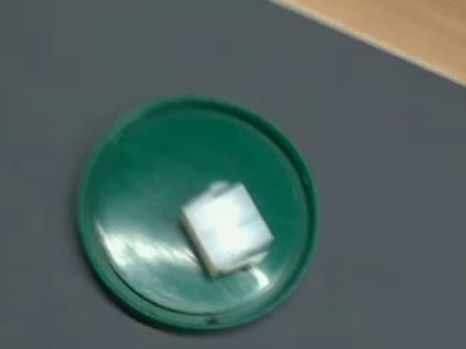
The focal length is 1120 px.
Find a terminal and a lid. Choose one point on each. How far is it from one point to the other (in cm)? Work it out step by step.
Terminal: at (227, 227), depth ≈ 40.7 cm
Lid: at (132, 208), depth ≈ 41.1 cm
Gap in the image plane ≈ 3.5 cm
Depth gap = 41.1 - 40.7 = 0.4 cm
Straight-line distance = sqrt(gap in the image plane^2 + depth gap^2) = sqrt(3.5^2 + 0.4^2) = 3.5 cm
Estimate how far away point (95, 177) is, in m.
0.414
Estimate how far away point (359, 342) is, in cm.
40.4
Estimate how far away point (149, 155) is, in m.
0.423
